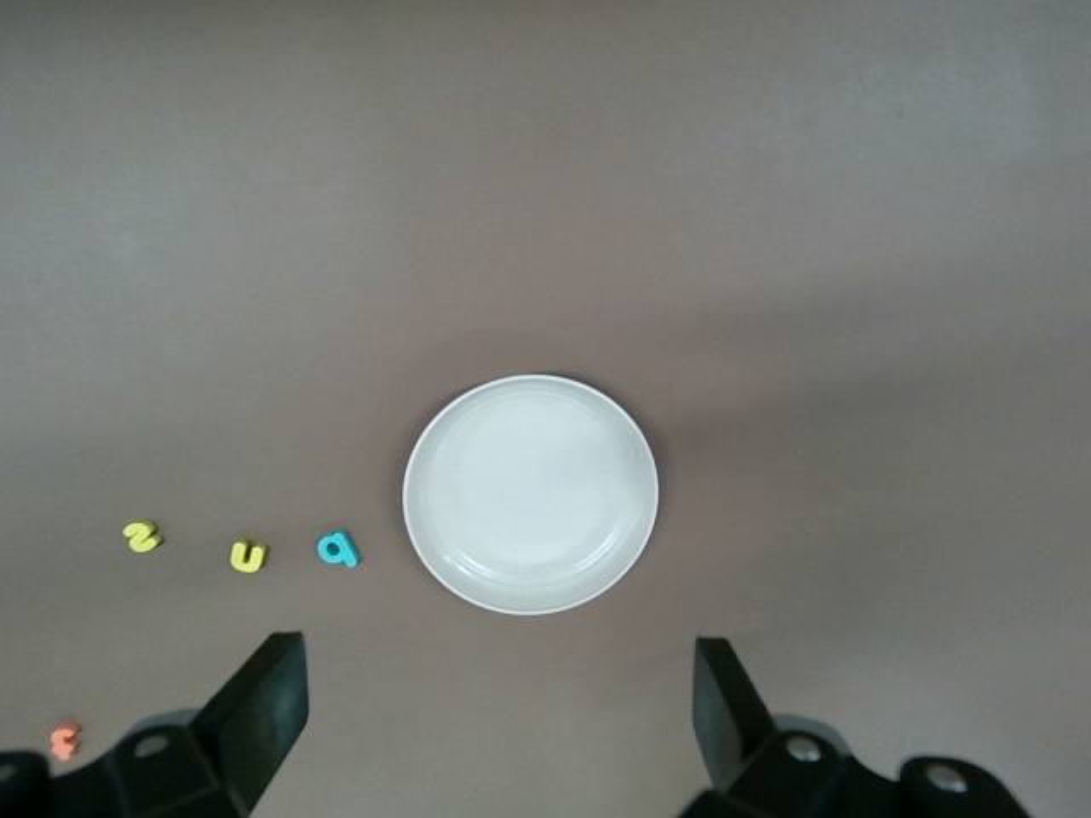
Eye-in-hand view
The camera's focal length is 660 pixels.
**distance camera the beige plate
In millimetres, please. Format: JSON**
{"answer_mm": 535}

**Would the beige plate go between two walls 480 millimeters apart? Format: JSON**
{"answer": true}

